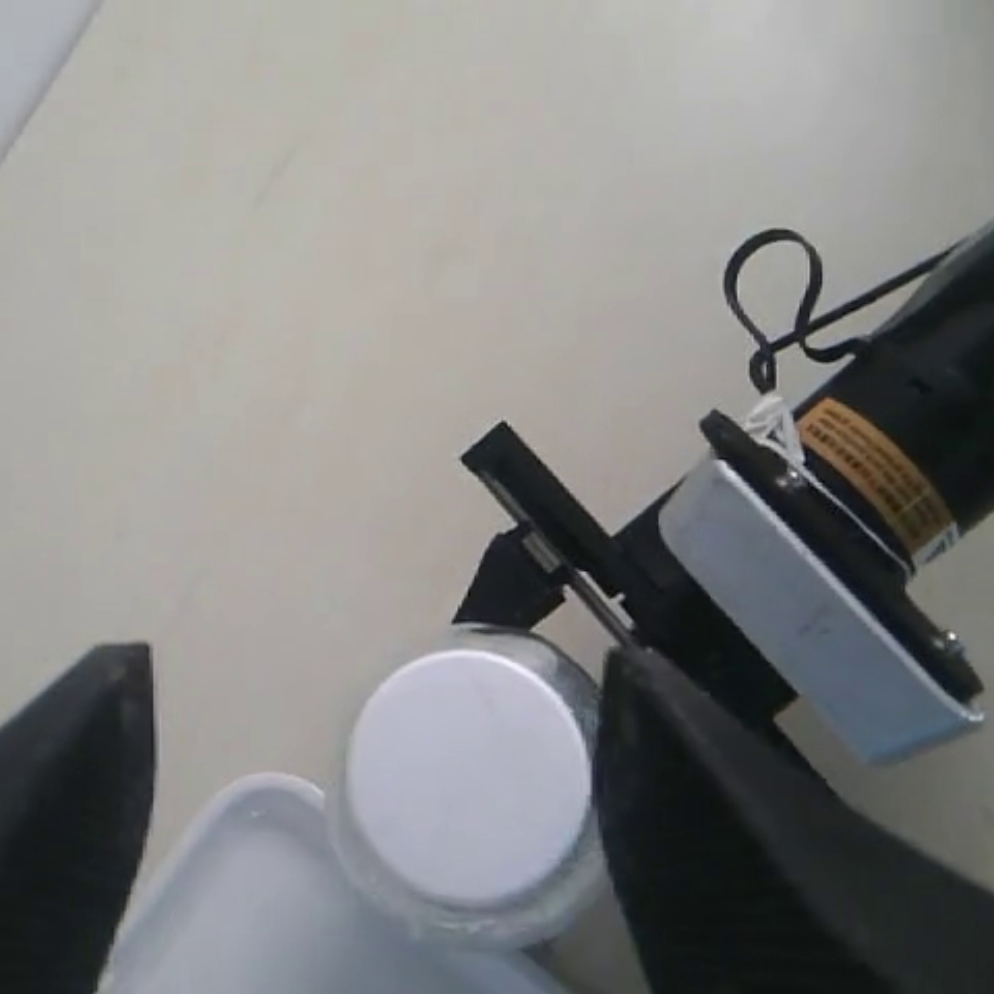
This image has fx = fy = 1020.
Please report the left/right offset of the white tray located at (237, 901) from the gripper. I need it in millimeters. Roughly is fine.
52 to the left
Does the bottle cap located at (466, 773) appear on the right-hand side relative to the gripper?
Yes
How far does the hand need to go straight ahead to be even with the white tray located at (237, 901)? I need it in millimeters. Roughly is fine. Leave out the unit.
191
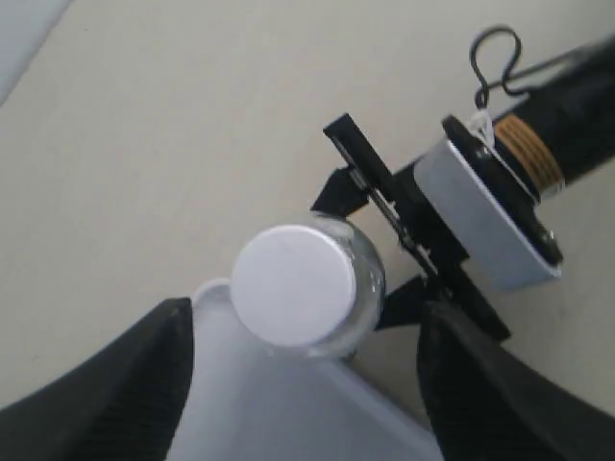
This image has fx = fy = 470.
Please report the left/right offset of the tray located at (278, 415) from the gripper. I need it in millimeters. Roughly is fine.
22 to the left
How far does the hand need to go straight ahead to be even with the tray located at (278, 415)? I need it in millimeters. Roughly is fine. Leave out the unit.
175
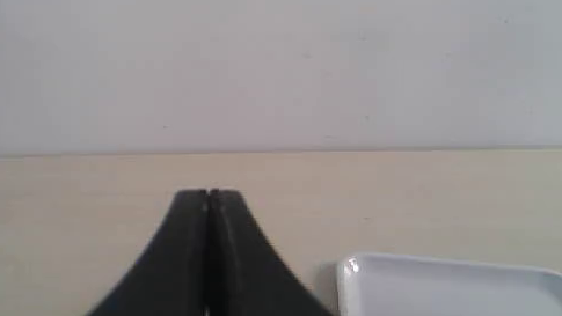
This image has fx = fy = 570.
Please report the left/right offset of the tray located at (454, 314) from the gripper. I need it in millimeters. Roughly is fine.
187 to the right
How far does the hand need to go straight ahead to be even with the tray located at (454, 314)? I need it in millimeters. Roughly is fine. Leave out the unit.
248
